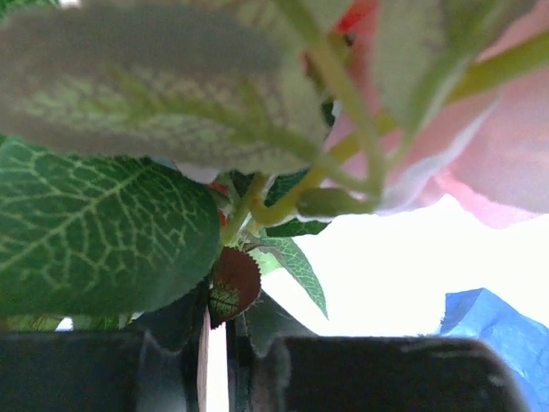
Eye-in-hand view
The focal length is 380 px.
sideways move needed to align with the big leaf near (x=100, y=235)? [centimetres]
Left: 1.9cm
State whether the large peach bloom near (x=516, y=164) appears left or right of the gripper.
A. right B. left
A. right
